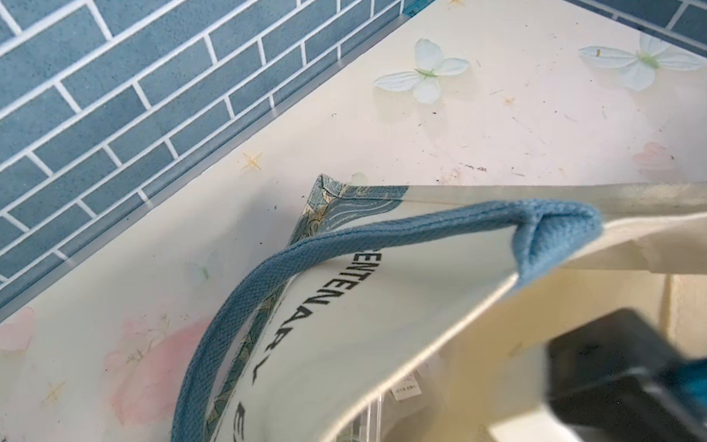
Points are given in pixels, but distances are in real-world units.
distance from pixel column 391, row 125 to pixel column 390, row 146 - 3cm
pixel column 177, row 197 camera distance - 45cm
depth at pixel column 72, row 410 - 33cm
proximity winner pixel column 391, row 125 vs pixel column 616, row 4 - Pixel column 391, row 125
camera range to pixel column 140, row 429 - 33cm
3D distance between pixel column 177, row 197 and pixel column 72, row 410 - 24cm
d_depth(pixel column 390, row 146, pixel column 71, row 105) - 15cm
